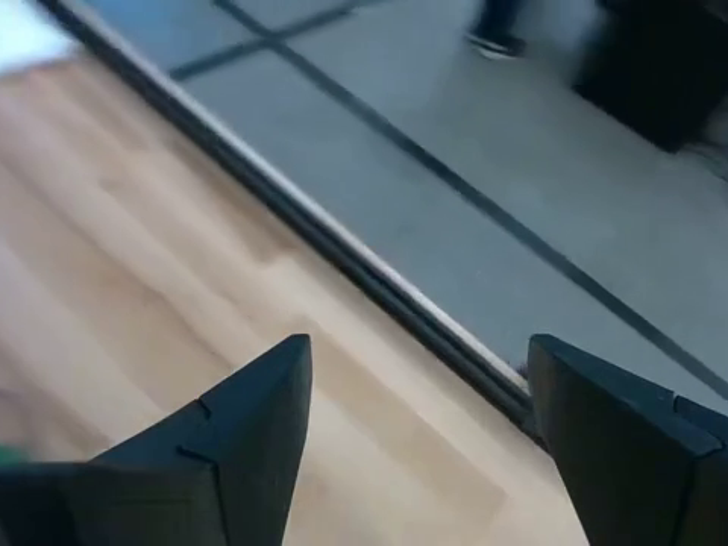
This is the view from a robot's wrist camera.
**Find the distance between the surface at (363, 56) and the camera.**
Somewhere near 214.3 cm.

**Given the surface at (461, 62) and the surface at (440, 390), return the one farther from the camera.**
The surface at (461, 62) sits farther back.

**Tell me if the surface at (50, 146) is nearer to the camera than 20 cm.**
no

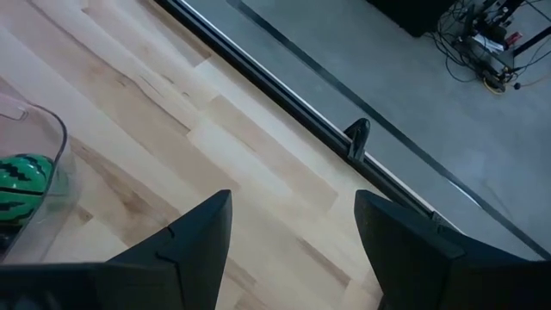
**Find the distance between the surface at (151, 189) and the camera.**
Somewhere near 31.7 cm.

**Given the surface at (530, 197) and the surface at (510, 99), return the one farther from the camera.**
The surface at (510, 99) sits farther back.

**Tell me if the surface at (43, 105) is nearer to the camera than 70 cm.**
yes

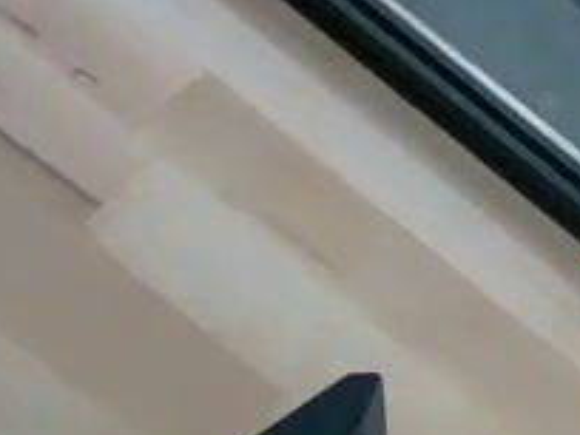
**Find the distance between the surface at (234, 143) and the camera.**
Somewhere near 38.9 cm.

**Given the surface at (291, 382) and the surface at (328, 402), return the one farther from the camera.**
The surface at (291, 382) sits farther back.

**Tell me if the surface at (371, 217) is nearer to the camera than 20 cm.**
no

